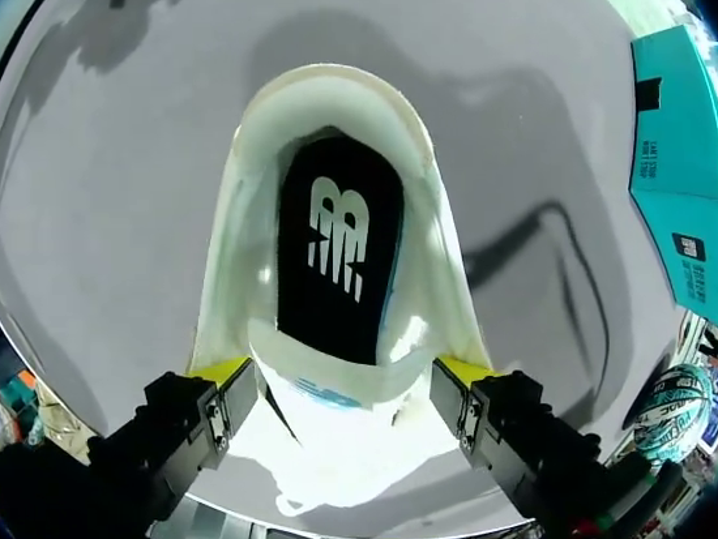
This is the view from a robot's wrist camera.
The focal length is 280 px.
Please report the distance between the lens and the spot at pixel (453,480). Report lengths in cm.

25.3 centimeters, roughly.

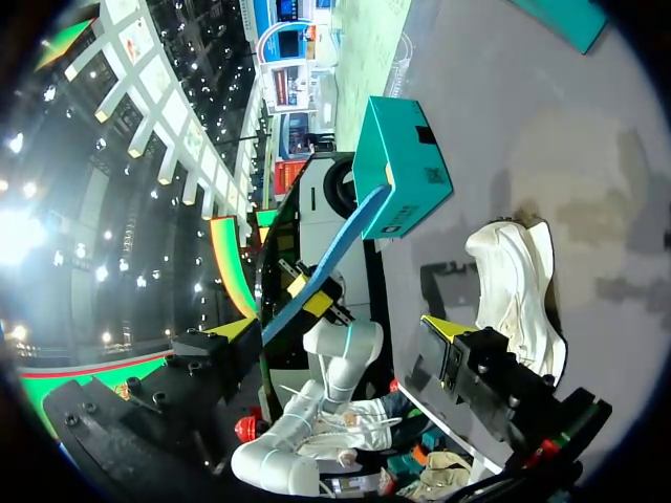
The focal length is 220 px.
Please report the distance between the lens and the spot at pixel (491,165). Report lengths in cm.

30.0 centimeters, roughly.

